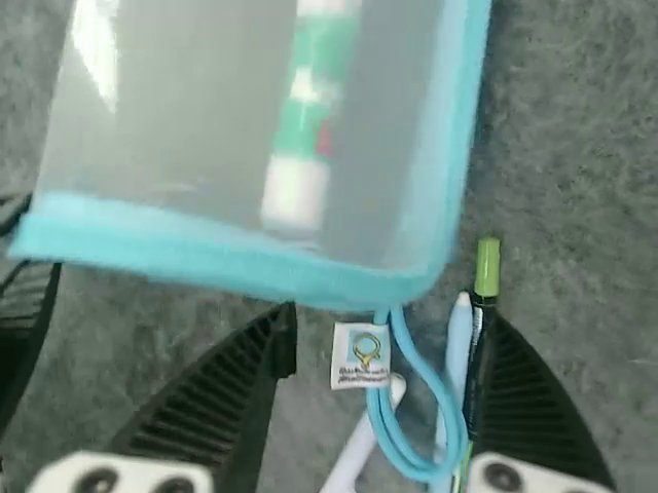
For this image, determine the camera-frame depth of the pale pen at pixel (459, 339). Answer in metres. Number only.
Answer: 0.214
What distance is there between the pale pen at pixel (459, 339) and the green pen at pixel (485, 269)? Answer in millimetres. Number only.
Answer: 35
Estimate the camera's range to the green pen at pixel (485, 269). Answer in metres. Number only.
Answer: 0.206
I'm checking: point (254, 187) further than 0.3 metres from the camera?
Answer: no
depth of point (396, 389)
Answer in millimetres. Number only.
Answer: 217
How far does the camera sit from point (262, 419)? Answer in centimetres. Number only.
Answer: 10.4
